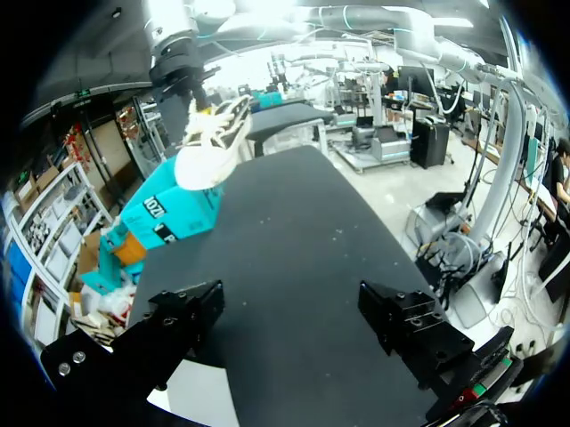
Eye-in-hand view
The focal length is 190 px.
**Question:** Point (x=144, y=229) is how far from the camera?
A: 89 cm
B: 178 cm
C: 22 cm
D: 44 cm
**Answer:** D

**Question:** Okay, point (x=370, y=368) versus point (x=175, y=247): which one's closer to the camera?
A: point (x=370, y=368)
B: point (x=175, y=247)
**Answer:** A

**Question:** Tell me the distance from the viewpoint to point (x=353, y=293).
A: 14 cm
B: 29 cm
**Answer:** B

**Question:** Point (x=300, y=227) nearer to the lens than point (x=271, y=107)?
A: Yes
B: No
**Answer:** A

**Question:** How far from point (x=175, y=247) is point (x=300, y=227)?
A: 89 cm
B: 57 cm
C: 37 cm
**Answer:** C

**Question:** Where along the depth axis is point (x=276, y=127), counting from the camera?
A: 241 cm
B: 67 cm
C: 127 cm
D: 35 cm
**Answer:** C

